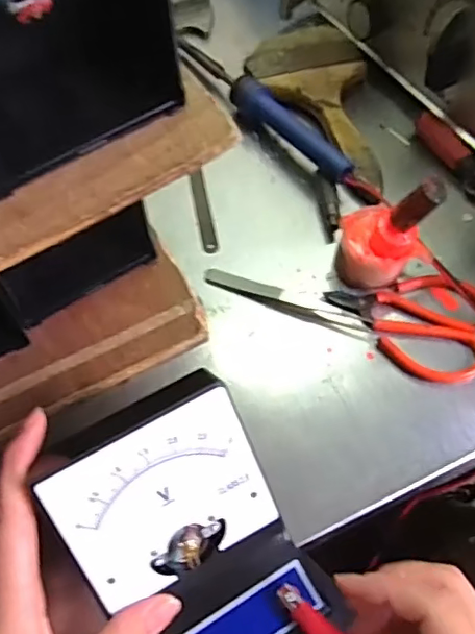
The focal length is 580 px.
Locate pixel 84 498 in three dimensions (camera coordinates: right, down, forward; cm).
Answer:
(-6.6, 7.9, 24.9)

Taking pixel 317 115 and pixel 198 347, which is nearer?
pixel 198 347

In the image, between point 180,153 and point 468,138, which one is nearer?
point 180,153

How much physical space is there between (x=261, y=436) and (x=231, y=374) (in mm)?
45

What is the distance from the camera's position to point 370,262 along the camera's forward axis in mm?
381

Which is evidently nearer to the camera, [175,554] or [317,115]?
[175,554]

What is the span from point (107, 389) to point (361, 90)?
0.359 metres

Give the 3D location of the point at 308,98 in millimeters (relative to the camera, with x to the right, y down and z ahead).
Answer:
(58, -175, 484)

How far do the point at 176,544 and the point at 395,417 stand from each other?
0.517 ft

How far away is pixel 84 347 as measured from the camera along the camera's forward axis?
0.373 m

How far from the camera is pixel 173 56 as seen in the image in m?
0.258

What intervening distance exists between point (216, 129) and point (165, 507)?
17.2 centimetres

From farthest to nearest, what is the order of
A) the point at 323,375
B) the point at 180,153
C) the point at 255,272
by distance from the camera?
the point at 255,272 → the point at 323,375 → the point at 180,153

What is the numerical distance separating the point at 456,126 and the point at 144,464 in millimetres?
372

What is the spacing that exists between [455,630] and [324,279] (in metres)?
0.232

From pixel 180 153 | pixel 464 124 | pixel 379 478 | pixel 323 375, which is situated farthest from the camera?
pixel 464 124

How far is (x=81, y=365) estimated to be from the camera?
14.36 inches

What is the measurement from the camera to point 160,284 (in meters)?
0.396

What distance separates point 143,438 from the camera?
0.257 meters

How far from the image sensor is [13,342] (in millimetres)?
369

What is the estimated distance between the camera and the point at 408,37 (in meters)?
0.480

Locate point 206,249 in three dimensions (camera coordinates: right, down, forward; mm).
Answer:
(-22, -48, 422)

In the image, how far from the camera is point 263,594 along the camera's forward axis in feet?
0.934
